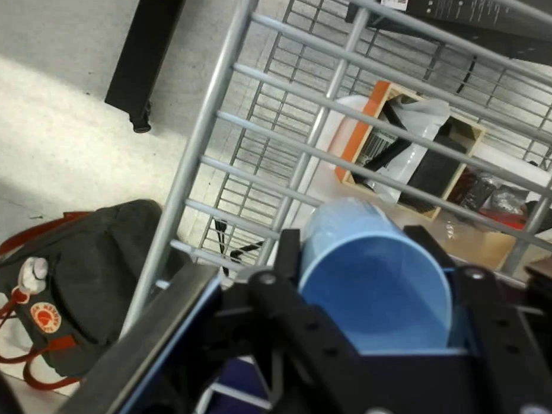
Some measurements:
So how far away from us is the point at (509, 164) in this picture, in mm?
Looks like 551 millimeters.
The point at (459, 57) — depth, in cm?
Looks like 78.6 centimeters.
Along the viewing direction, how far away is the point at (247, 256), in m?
0.904 meters, roughly.
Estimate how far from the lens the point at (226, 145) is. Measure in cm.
I'd say 84.5 centimeters.
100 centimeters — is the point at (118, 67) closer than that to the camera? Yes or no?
Yes.
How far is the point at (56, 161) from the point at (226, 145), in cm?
My estimate is 33.1 centimeters.
